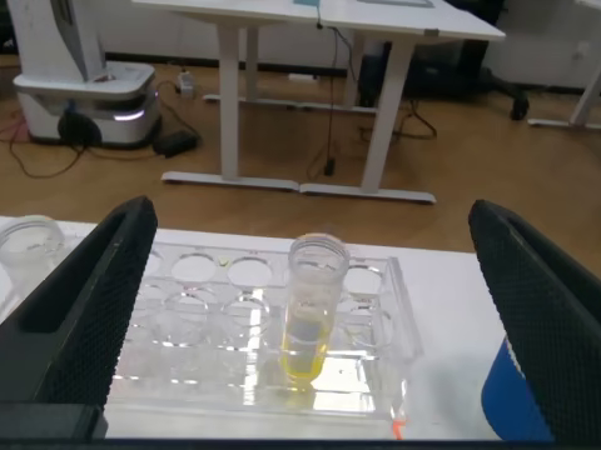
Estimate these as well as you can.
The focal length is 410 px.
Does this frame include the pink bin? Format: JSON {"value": false}
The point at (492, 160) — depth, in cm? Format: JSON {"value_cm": 220.4}
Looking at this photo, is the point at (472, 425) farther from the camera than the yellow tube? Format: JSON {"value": true}
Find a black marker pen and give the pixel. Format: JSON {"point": null}
